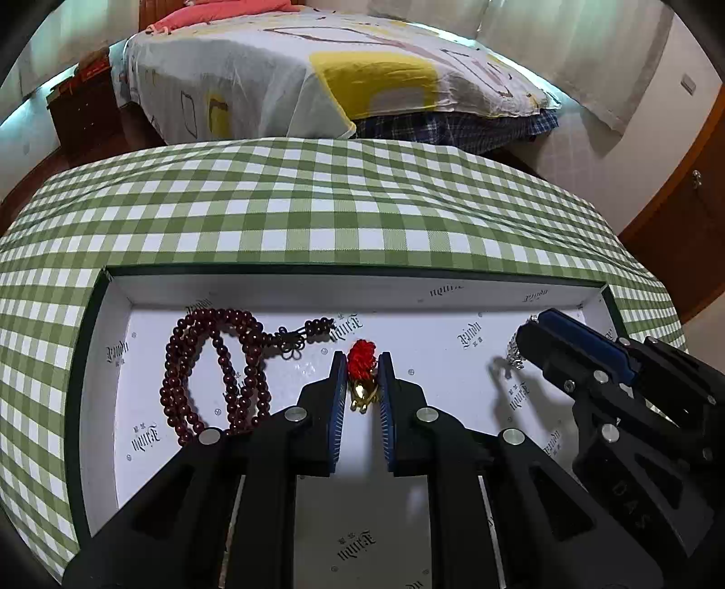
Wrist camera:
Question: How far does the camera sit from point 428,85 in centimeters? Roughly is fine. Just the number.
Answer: 31

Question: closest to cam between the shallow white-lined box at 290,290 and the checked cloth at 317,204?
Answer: shallow white-lined box

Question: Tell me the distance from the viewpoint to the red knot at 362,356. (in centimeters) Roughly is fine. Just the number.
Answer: 12

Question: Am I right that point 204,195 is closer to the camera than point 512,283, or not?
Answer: no

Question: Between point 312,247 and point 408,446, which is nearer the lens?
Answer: point 408,446

